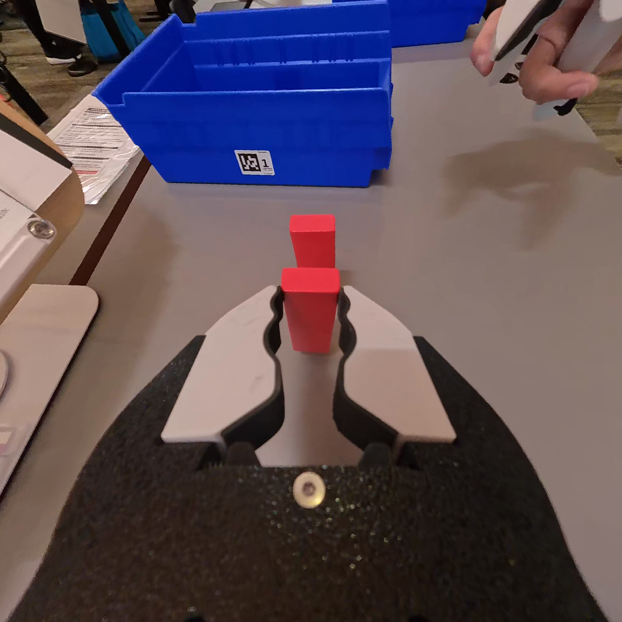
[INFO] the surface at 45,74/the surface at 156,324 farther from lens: the surface at 45,74
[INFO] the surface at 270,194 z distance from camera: 32.1 cm
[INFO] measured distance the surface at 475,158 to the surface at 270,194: 25.7 cm
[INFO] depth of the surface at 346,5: 31.5 cm
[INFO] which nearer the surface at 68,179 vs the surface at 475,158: the surface at 68,179
